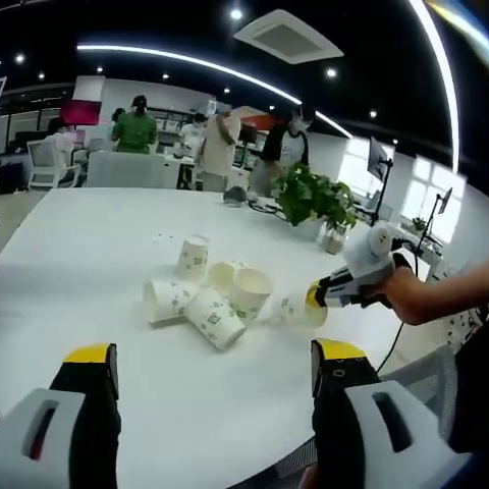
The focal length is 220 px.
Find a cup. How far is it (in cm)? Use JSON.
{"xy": [211, 313], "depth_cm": 32.0}
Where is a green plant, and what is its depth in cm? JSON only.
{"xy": [308, 196], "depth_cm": 75.9}
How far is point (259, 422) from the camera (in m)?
0.21
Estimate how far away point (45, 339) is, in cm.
23.8
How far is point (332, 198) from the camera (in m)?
0.75
